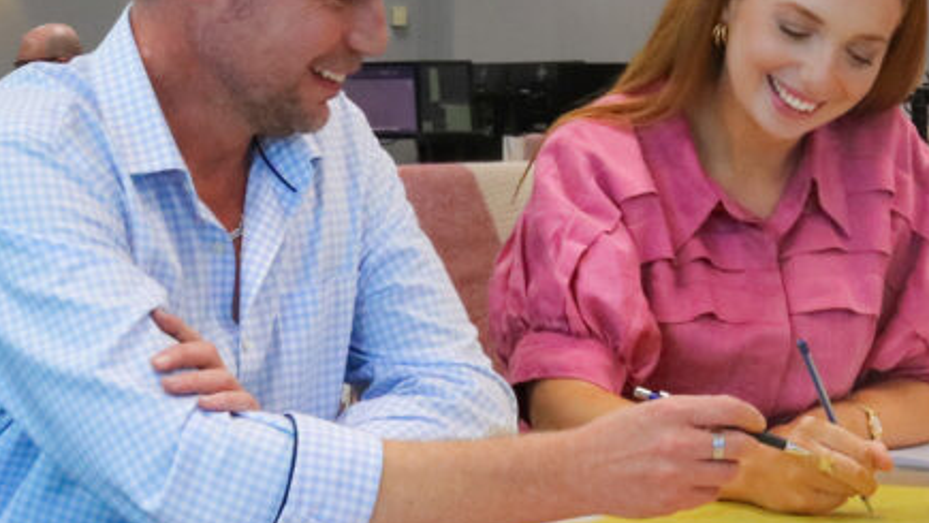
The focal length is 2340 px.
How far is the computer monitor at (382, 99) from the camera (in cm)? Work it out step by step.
Edge pixels: (382, 62), (382, 137)
True size ~ 24.9 cm
Size in the image = 137 - 62 = 75 px
Distance = focal length * true size / size in the image = 2340 * 24.9 / 75 = 776.9 cm
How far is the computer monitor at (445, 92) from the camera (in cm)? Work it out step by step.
Edge pixels: (445, 60), (445, 133)
True size ~ 24.9 cm
Size in the image = 133 - 60 = 73 px
Distance = focal length * true size / size in the image = 2340 * 24.9 / 73 = 798.2 cm
